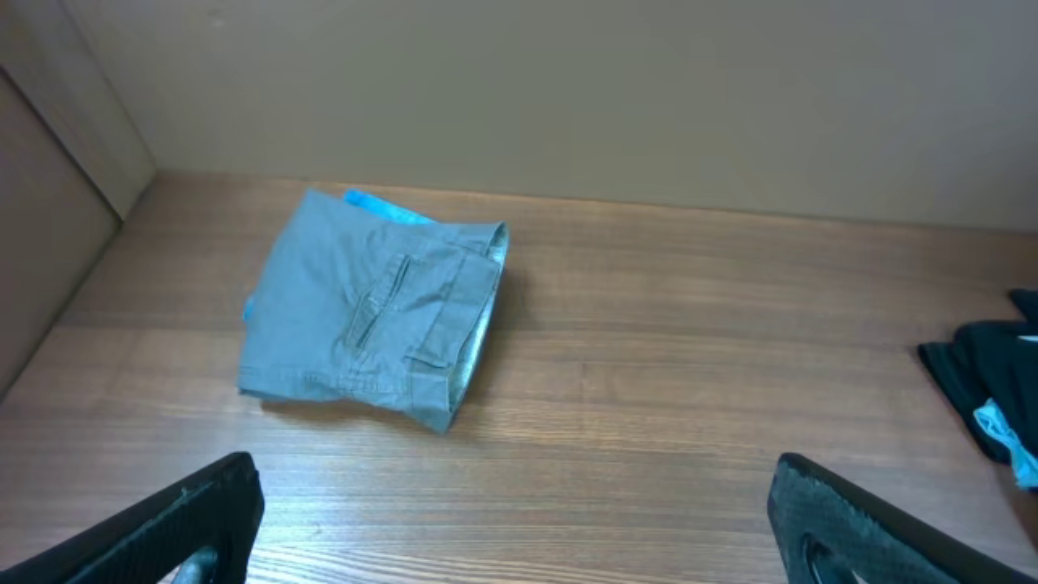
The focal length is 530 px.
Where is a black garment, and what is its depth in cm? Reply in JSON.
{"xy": [982, 365], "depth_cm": 63.0}
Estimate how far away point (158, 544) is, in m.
0.07
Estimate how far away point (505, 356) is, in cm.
62.5
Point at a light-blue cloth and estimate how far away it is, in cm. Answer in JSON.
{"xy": [368, 305], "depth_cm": 57.3}
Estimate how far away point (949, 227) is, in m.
0.80
